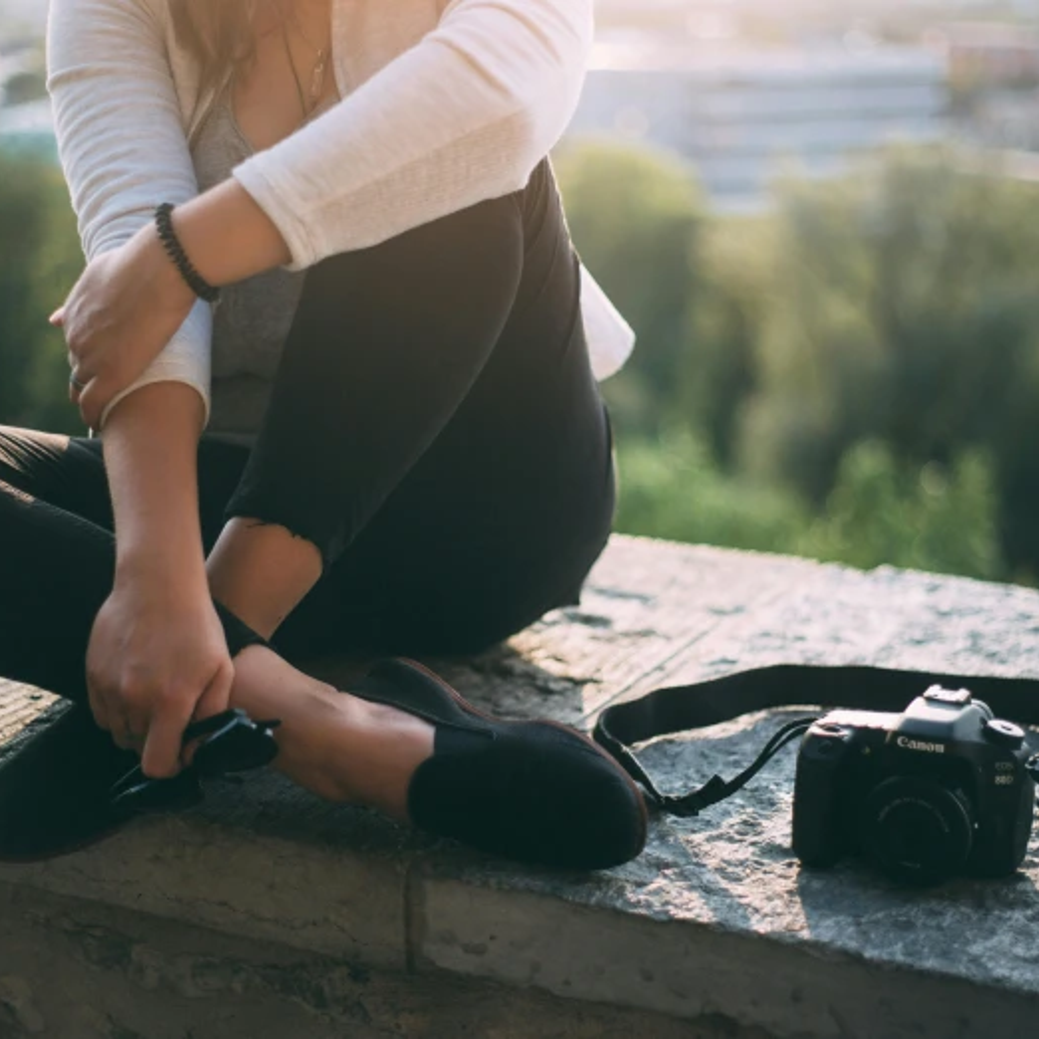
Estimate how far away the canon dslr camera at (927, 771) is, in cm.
102.1
